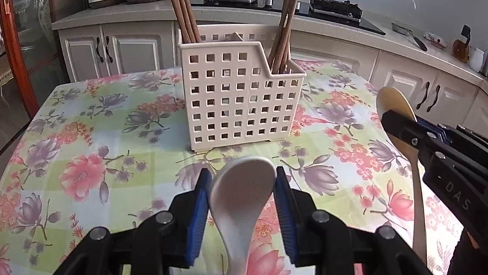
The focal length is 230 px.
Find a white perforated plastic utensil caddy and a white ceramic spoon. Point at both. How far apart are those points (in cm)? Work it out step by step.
White perforated plastic utensil caddy: pixel (236, 102), depth ~ 26.3 cm
White ceramic spoon: pixel (242, 186), depth ~ 11.9 cm
Offset across the image ~ 5.7 cm
Depth offset = 26.3 - 11.9 = 14.4 cm
Total distance = sqrt(offset across the image**2 + depth offset**2) = sqrt(5.7**2 + 14.4**2) = 15.5 cm
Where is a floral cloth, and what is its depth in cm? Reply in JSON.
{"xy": [104, 153], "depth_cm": 27.6}
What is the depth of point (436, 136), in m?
0.12
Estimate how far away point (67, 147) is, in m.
0.27
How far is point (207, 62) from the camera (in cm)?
22.3
